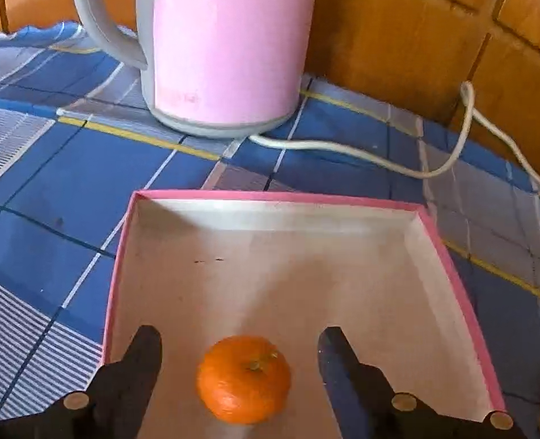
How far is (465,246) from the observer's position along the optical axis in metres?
0.258

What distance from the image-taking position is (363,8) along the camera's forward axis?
34.7 centimetres

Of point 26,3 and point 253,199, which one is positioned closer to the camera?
point 253,199

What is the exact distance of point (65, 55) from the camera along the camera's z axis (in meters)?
0.376

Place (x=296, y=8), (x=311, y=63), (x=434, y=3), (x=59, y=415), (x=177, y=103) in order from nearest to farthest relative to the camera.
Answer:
(x=59, y=415)
(x=296, y=8)
(x=177, y=103)
(x=434, y=3)
(x=311, y=63)

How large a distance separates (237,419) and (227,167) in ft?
0.595

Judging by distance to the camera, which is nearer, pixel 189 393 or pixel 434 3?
pixel 189 393

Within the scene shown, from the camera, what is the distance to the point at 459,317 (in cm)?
17.7

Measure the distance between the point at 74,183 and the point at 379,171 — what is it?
24.7 centimetres

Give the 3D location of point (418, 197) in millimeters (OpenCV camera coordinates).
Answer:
(129, -20, 283)

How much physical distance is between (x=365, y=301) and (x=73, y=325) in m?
0.165

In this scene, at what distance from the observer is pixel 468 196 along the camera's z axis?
0.311 metres

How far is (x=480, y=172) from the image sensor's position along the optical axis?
13.74 inches

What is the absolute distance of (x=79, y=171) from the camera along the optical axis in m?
0.233

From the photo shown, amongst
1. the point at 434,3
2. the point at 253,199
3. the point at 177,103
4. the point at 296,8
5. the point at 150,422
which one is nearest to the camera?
the point at 150,422

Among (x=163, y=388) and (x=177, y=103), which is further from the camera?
(x=177, y=103)

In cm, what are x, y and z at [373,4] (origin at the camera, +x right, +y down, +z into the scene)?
(12.6, -25.1, 34.0)

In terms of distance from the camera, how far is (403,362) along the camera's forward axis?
0.174 metres

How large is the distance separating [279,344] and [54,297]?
0.127 meters

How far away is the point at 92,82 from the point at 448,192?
386 millimetres

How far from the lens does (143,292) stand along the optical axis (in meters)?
0.169

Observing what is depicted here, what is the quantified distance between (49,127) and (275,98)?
20.5cm

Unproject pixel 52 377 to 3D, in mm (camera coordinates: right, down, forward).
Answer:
(-106, 77, 133)
